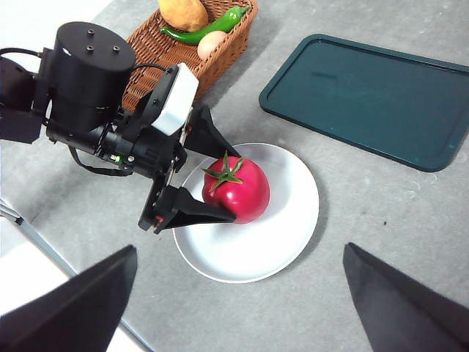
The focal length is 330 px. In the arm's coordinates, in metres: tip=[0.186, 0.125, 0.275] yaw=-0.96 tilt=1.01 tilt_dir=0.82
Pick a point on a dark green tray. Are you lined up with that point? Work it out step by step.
Dark green tray: pixel (396, 105)
Where the gripper would land, going straight down: (321, 348)
Error right in the image ≈ 0.133 m
Error up in the image ≈ 0.274 m
Image right, in the arm's axes = (cos(yaw), sin(yaw)) = (cos(-0.96), sin(-0.96)) = (0.574, -0.819)
Image up, in the arm's axes = (-sin(yaw), cos(yaw)) = (0.819, 0.574)
Move = error right × image right + error up × image up = 0.133 × (0.574, -0.819) + 0.274 × (0.819, 0.574) = (0.301, 0.048) m
Goal = tip + move = (0.186, 0.125) + (0.301, 0.048) = (0.487, 0.173) m
Length of the move = √(0.301² + 0.048²) = 0.305 m
Lined up (within 0.02 m)? 0.305 ≥ 0.02, so no
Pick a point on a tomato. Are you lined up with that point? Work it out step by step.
Tomato: pixel (237, 187)
Where the gripper would land, going straight down: (321, 348)
Error right in the image ≈ -0.061 m
Error up in the image ≈ 0.148 m
Image right, in the arm's axes = (cos(yaw), sin(yaw)) = (cos(-0.96), sin(-0.96)) = (0.574, -0.819)
Image up, in the arm's axes = (-sin(yaw), cos(yaw)) = (0.819, 0.574)
Move = error right × image right + error up × image up = -0.061 × (0.574, -0.819) + 0.148 × (0.819, 0.574) = (0.086, 0.135) m
Goal = tip + move = (0.186, 0.125) + (0.086, 0.135) = (0.272, 0.260) m
Length of the move = √(0.086² + 0.135²) = 0.160 m
Lined up (within 0.02 m)? 0.160 ≥ 0.02, so no
